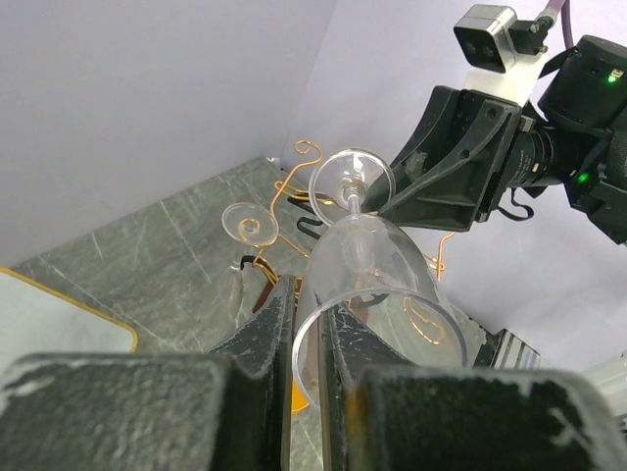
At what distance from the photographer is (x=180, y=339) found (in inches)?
24.35

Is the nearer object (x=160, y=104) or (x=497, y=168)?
(x=497, y=168)

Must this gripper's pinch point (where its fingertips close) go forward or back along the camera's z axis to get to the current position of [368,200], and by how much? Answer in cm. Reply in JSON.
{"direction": "forward", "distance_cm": 16.5}

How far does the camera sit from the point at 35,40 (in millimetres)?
427

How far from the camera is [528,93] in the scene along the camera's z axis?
279 millimetres

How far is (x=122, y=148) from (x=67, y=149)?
0.309 ft

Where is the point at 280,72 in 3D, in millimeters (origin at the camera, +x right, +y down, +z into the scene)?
(-68, -355, 819)

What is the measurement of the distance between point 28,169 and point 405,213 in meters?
0.518

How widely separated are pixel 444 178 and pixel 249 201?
64.8 centimetres

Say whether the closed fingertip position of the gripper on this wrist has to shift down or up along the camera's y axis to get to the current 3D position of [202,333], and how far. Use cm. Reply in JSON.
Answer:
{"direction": "down", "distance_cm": 14.0}

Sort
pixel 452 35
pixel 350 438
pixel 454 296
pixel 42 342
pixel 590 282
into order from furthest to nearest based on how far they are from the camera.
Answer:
pixel 454 296
pixel 590 282
pixel 452 35
pixel 42 342
pixel 350 438

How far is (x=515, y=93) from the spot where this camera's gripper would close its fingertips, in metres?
0.232

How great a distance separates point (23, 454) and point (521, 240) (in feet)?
2.888

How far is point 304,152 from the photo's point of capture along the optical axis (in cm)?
99.5

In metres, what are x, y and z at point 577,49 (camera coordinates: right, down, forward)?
(0.195, -0.139, 0.280)

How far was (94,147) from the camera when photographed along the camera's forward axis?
58.3 centimetres

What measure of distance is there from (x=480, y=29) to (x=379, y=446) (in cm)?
31.1

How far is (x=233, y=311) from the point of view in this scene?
68.6 centimetres

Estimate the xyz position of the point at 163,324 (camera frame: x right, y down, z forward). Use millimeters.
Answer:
(-244, 141, 624)

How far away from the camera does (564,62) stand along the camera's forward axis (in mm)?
287

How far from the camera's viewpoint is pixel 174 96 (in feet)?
2.114

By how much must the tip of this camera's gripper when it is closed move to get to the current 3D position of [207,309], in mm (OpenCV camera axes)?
(-186, 106, 522)

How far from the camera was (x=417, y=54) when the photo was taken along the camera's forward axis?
74.2cm

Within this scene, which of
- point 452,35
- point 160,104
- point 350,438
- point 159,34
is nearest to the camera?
point 350,438

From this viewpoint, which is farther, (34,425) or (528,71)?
(528,71)

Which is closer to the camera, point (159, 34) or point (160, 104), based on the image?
point (159, 34)

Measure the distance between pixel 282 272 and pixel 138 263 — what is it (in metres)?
0.265
